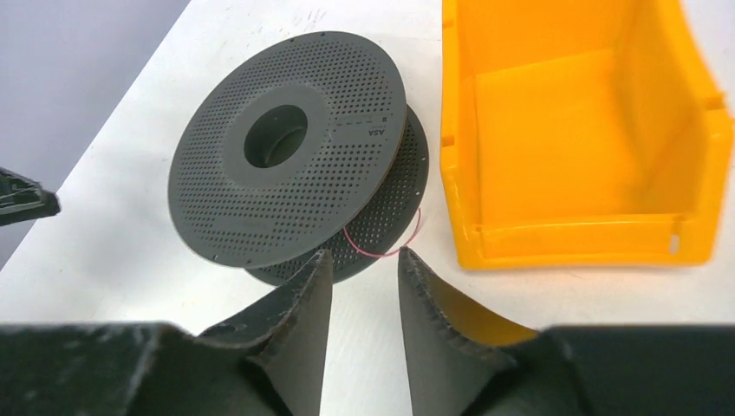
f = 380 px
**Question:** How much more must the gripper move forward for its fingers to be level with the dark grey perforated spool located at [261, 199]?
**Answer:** Along the tool axis, the dark grey perforated spool located at [261, 199] sits beyond the tool tip by 0.084 metres.

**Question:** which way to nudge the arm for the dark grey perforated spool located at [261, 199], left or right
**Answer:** In this image, the dark grey perforated spool located at [261, 199] sits on the gripper's left.

